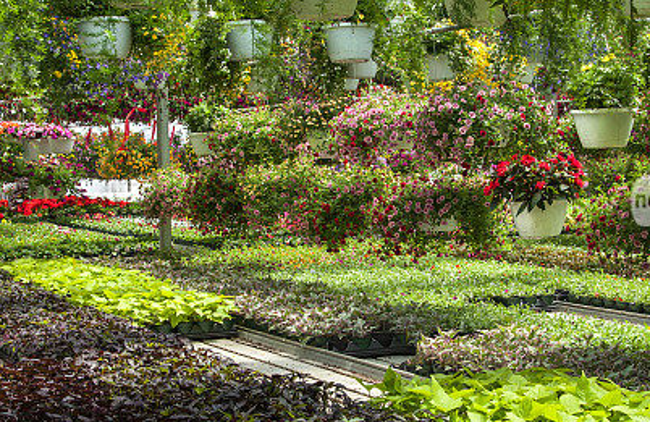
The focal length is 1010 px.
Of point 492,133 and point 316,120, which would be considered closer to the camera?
point 492,133

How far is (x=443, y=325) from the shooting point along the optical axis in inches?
209

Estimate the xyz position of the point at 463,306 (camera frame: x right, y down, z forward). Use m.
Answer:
(0.80, 0.55, 5.77)

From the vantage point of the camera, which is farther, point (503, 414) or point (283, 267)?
point (283, 267)

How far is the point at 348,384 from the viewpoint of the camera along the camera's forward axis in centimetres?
448

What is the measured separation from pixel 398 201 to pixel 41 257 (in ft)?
10.7

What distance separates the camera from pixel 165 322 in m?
5.63

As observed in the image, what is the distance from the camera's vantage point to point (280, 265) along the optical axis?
318 inches

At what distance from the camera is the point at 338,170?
8.15 meters

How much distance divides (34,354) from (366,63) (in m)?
4.76

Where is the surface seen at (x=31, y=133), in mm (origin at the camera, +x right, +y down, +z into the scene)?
(-3407, -903, 11733)

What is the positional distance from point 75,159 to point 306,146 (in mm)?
4655

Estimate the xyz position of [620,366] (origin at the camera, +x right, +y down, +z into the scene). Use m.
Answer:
(1.22, 0.64, 4.15)

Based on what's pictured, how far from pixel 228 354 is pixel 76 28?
2331 millimetres

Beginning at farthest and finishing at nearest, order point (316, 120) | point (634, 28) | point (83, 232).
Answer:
point (83, 232)
point (316, 120)
point (634, 28)

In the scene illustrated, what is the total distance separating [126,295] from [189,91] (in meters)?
3.29

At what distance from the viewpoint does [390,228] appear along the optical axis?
7.28 m

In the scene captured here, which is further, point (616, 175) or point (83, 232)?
point (83, 232)

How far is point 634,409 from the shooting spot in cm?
317

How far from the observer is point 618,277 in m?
7.69

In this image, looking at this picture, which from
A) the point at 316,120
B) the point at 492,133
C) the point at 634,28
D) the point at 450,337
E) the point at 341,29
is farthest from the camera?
the point at 316,120

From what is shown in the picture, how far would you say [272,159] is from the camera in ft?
28.6

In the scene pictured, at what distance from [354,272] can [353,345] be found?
2.39 m
